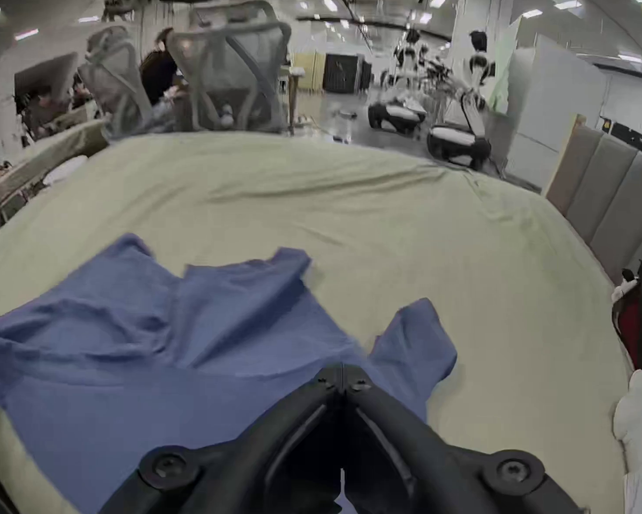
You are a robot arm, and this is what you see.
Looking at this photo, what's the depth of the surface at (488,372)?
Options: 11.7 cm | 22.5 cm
22.5 cm

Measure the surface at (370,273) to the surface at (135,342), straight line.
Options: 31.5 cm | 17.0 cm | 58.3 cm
31.5 cm

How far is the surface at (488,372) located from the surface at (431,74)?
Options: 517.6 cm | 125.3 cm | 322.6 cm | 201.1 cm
322.6 cm

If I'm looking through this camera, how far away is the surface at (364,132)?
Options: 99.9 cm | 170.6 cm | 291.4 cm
291.4 cm

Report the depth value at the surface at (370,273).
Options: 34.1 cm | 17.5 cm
34.1 cm

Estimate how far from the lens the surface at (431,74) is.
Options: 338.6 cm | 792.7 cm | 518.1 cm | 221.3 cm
221.3 cm

